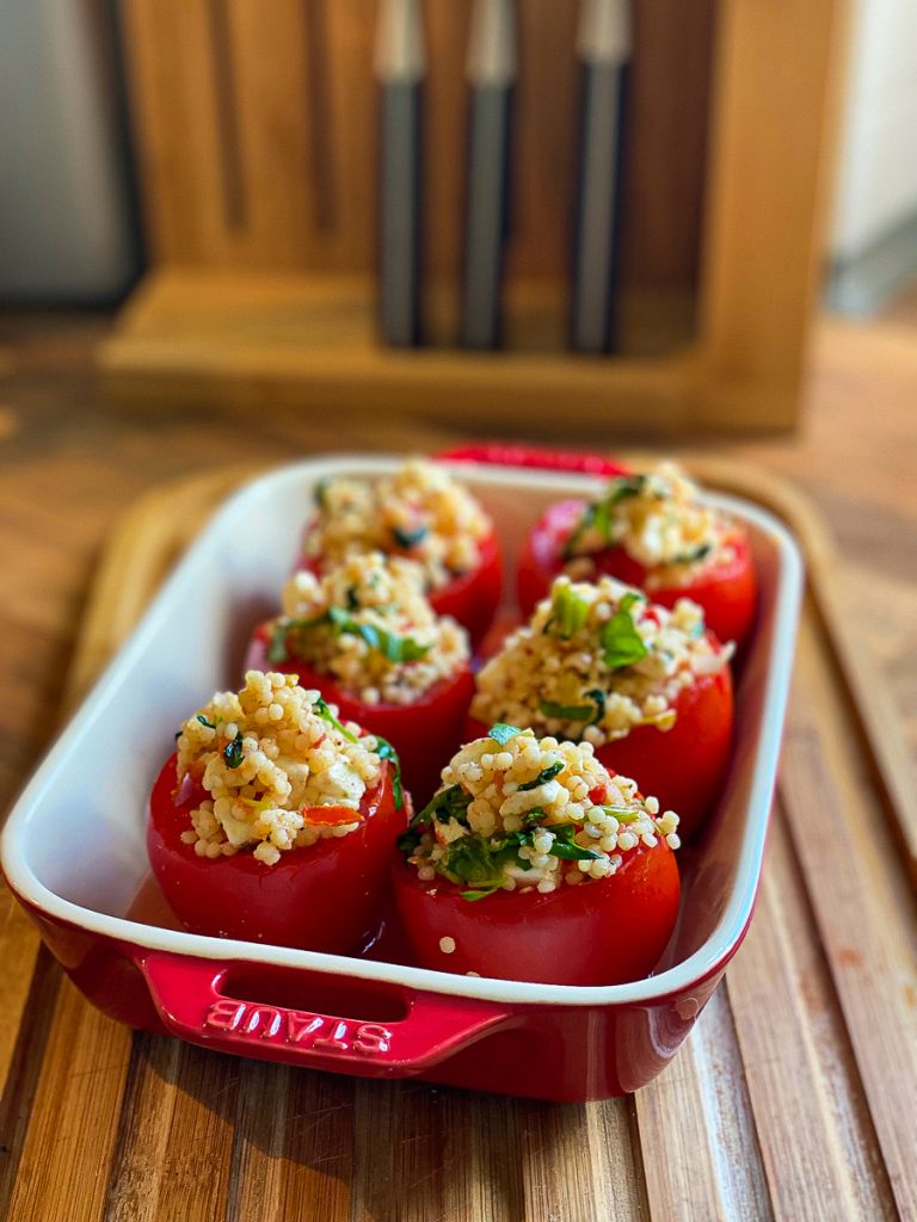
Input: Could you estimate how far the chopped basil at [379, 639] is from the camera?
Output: Looks like 61.4 centimeters.
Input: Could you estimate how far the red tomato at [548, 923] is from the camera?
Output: Looks like 51.6 centimeters.
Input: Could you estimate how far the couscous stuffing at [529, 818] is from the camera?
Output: Looks like 52.1 centimeters.
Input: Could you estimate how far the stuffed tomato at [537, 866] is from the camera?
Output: Looks like 51.5 centimeters.
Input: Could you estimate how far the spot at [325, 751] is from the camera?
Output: Looks like 54.6 centimeters.
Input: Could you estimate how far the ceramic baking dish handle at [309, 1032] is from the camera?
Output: Looks like 48.9 centimeters.
